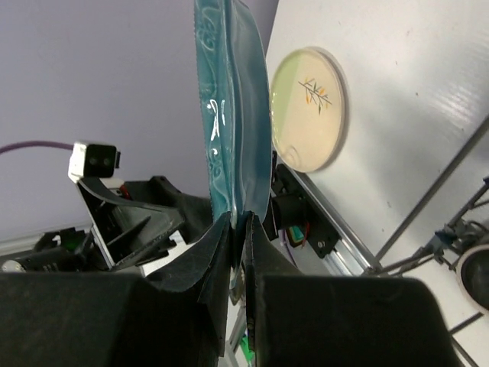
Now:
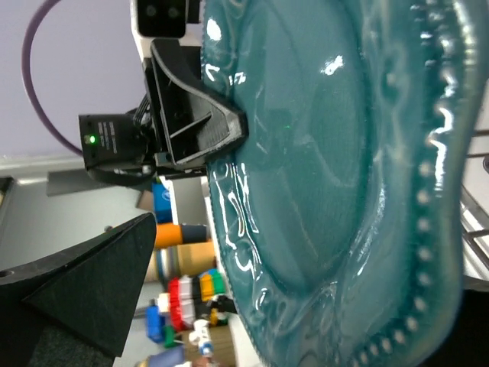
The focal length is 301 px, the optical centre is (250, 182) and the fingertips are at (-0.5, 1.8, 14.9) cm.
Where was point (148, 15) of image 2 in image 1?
[90, 163]
